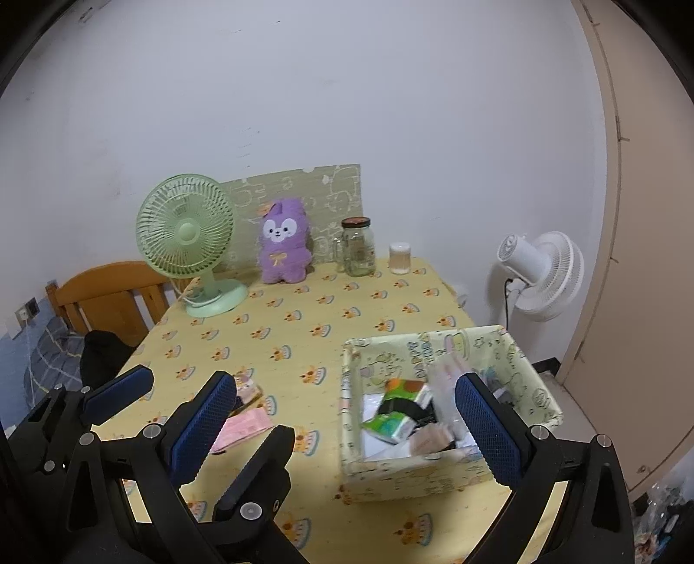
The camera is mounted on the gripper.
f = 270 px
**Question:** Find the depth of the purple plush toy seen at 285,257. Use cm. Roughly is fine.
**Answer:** Approx. 64cm

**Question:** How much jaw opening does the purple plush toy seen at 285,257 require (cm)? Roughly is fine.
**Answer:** Approx. 12cm

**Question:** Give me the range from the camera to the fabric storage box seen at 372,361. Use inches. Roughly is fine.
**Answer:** Approx. 12in

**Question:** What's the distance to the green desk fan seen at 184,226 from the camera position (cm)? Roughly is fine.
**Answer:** Approx. 42cm

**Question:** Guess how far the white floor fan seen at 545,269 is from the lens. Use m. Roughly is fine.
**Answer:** Approx. 0.60m

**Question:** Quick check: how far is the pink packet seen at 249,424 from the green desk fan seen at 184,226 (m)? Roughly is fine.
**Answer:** Approx. 0.37m

